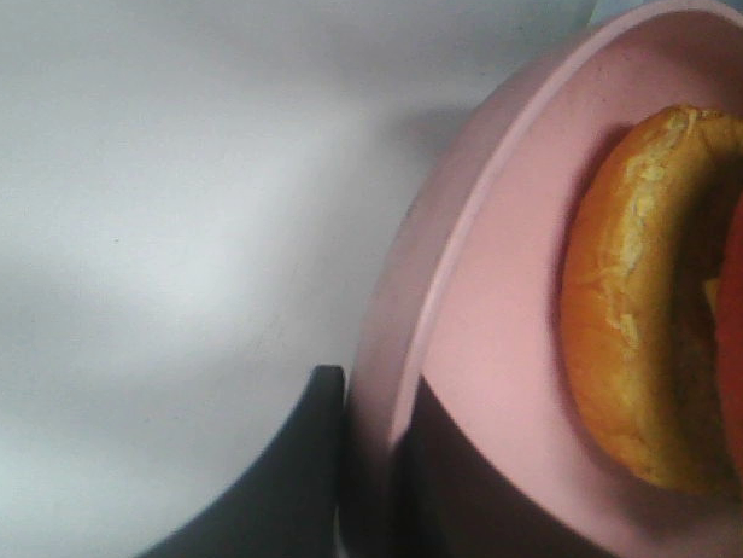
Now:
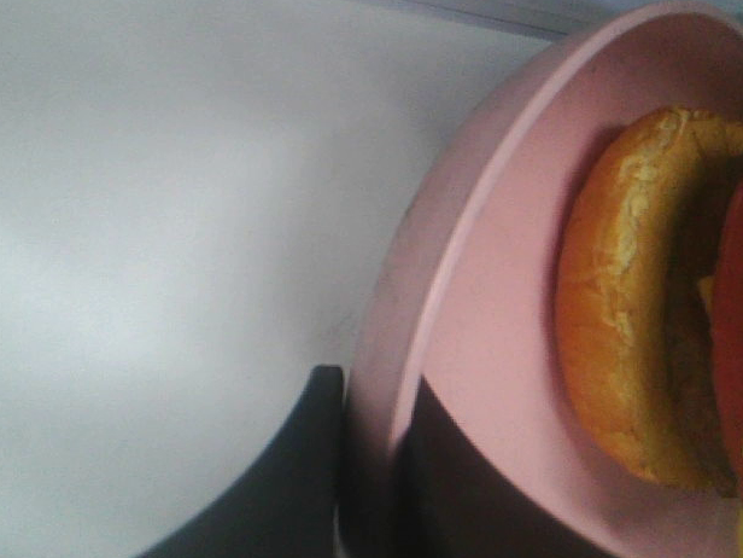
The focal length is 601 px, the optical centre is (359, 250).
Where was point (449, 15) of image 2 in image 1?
out of view
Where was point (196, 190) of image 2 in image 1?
[34, 204]
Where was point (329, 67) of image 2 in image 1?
[202, 13]
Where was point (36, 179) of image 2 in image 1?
out of view
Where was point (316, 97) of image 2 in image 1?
[189, 57]
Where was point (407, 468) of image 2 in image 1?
on the gripper
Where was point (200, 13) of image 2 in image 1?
out of view
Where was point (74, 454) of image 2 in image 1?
out of view
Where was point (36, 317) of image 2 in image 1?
out of view
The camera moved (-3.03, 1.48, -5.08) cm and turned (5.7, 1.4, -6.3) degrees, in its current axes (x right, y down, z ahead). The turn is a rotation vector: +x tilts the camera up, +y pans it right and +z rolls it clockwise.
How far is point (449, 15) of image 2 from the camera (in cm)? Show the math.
Same point in image 1: out of view, so can't triangulate
Depth ≈ 25.0 cm
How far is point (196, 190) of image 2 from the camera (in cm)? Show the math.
Same point in image 1: (34, 204)
Lens distortion: small
Without the rotation = (34, 204) rotated by (-5.7, -1.4, 6.3) degrees = (21, 227)
Disparity in x = 21 − 196 = -175 px
Pixels from centre = 21 − 359 = -338 px
Depth = (focal length × move right − pixels from centre × move ahead) ÷ disparity = (601 × (-3.03) − (-338) × (-5.08)) ÷ (-175) = (-1821.03 − 1717.04) ÷ (-175) = -3538.07 ÷ (-175) = 20.2 cm
